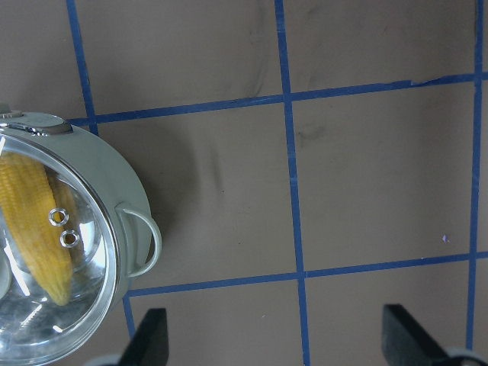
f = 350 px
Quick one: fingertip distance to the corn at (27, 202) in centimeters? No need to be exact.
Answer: about 32 cm
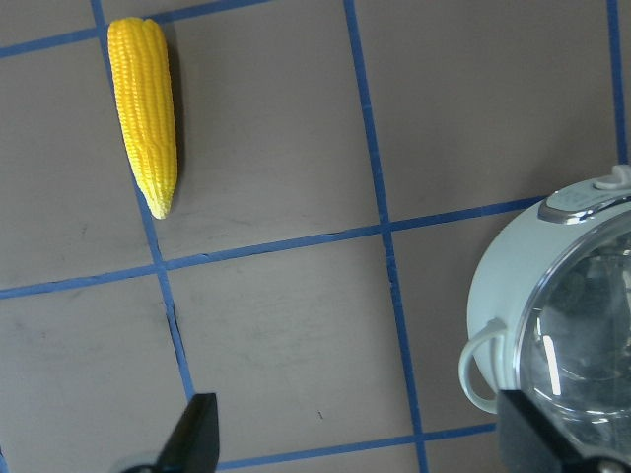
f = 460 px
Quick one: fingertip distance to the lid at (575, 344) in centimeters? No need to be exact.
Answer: about 36 cm
